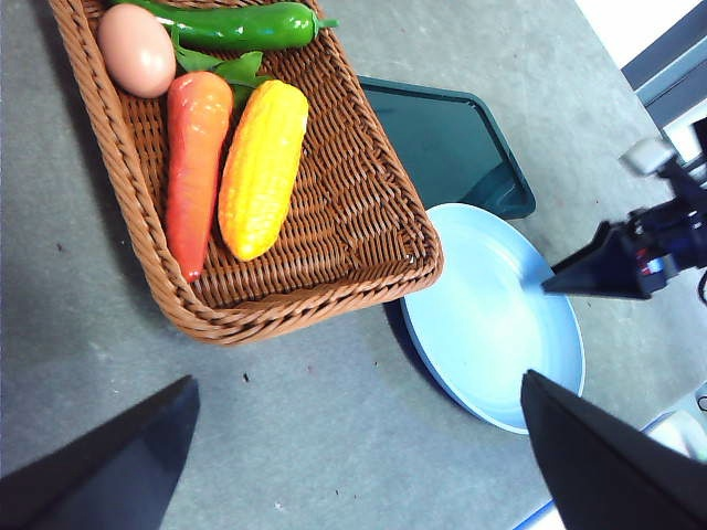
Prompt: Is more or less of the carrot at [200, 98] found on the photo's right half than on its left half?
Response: Less.

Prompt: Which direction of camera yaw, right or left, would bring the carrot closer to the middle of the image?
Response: Left.

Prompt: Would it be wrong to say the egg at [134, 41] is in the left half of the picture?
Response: No.

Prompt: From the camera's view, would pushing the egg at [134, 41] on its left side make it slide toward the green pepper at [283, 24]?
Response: Yes.

